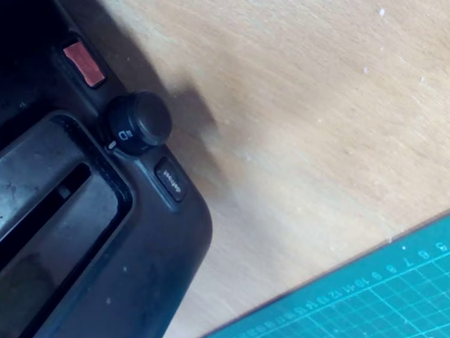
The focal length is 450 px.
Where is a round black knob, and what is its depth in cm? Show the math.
Location: (138, 113)
Edge pixels: (112, 132), (168, 111)
Span in pixels = √((168 − 112)² + (132 − 111)²) = 60 px
Actual span ≈ 3.8 cm
Distance from the camera = focal length × actual span / span in pixels = 450 × 3.8 / 60 = 28.5 cm
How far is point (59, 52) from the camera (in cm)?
25.6
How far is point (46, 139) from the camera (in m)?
0.237
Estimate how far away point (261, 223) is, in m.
0.374
